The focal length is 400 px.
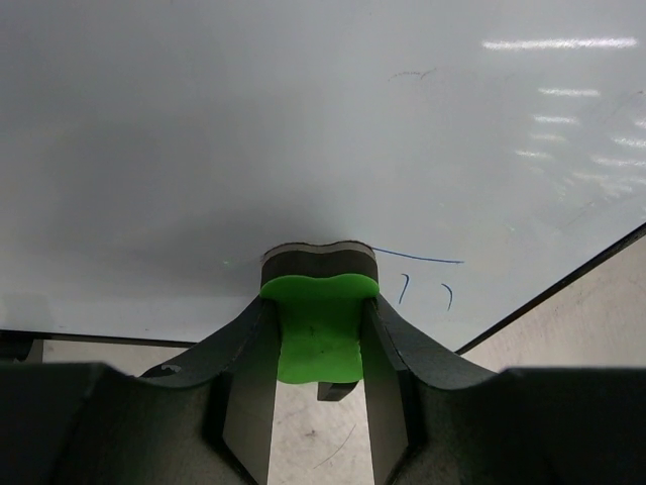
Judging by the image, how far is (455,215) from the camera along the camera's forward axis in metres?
0.13

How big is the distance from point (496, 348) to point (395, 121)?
8.60 inches

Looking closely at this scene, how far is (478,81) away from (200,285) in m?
0.11

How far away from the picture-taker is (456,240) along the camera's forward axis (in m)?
0.14

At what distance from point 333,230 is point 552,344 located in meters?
0.23

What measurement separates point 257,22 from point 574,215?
0.12 m

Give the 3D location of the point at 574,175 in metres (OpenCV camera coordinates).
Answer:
(0.075, -0.022, 0.118)

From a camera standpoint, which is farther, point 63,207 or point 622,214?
point 622,214

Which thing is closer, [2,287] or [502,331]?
[2,287]

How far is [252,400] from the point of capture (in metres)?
0.09

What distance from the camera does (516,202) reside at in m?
0.12

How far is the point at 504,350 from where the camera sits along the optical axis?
0.27 meters

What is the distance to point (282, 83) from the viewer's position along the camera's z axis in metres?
0.08

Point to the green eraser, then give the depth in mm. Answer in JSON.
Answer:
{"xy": [319, 328], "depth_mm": 136}

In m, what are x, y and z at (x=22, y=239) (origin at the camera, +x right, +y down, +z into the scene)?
(-0.090, -0.003, 0.116)

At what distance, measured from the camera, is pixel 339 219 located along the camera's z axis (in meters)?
0.12

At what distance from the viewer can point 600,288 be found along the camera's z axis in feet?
0.92

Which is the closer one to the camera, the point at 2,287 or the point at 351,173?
the point at 351,173
